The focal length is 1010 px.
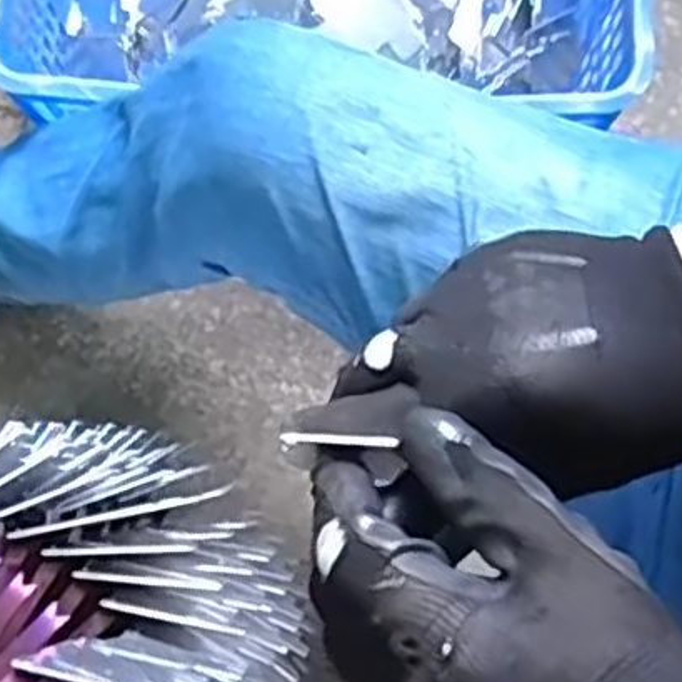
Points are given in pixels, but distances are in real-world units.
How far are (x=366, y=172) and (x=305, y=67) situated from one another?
67 mm

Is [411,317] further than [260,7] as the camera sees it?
No

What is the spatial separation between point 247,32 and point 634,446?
31.5 centimetres

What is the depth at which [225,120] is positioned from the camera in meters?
0.522

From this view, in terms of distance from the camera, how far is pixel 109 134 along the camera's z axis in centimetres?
61.4

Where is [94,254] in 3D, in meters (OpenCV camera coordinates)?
(-0.160, -0.057, 0.644)

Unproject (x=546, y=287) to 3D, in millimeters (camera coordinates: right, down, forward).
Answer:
(71, -19, 350)

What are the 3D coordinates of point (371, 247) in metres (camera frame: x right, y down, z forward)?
(0.015, -0.049, 0.523)

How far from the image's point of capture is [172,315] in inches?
35.23

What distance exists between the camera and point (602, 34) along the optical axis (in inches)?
30.29

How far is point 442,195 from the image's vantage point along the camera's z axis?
507mm

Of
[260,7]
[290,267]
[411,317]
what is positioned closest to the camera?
[411,317]

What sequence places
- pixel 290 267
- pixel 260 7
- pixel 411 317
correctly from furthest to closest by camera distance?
1. pixel 260 7
2. pixel 290 267
3. pixel 411 317

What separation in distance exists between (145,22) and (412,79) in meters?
0.380

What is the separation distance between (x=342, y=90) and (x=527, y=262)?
0.650 feet

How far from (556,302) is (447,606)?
10.8 centimetres

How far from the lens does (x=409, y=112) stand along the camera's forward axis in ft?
1.695

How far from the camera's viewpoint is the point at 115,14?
2.712 feet

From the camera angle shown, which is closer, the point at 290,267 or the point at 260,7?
the point at 290,267

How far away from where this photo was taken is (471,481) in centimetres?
32.5

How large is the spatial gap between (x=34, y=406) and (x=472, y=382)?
629mm

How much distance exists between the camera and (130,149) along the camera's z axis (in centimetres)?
58.7
